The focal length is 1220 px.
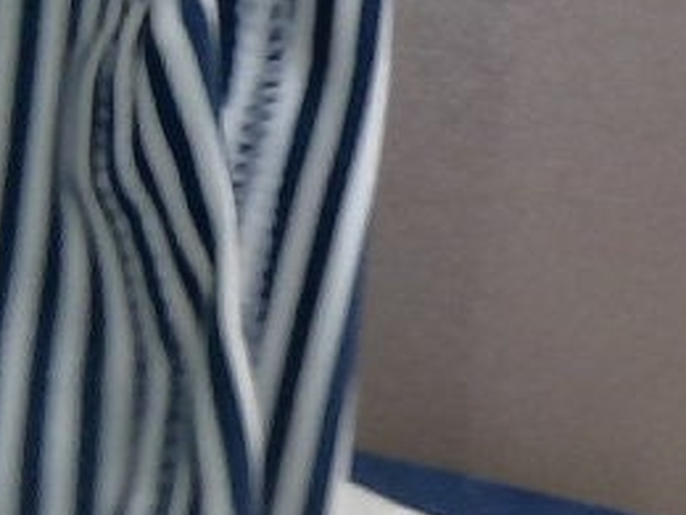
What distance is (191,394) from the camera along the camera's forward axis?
0.145 m

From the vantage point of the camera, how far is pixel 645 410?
7.32 inches

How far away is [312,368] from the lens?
150 mm

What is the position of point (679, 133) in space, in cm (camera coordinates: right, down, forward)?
(5.5, -2.1, 19.8)

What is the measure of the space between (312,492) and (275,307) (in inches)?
0.91

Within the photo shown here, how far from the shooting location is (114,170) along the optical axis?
154 millimetres

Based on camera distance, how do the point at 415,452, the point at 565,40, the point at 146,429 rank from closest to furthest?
the point at 146,429 → the point at 415,452 → the point at 565,40

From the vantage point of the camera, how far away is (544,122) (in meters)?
0.190

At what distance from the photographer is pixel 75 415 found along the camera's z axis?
14.7 cm

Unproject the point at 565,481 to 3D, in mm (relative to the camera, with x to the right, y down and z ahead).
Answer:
(33, 34, 180)

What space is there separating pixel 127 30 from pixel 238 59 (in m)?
0.014

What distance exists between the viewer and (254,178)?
156 millimetres

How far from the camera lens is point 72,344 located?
15.0 centimetres

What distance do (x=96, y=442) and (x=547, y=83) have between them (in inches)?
3.56

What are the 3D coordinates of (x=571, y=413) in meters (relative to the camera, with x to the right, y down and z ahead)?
(0.035, 0.024, 0.182)

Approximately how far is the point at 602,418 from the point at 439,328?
30mm

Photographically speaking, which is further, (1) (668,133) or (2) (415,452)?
(1) (668,133)

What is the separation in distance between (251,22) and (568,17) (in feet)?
0.189

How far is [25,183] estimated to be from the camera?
0.506 ft

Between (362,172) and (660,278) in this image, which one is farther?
(660,278)

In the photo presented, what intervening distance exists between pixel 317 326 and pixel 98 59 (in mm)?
42

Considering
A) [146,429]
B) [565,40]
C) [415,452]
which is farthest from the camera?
[565,40]

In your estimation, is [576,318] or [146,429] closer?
[146,429]
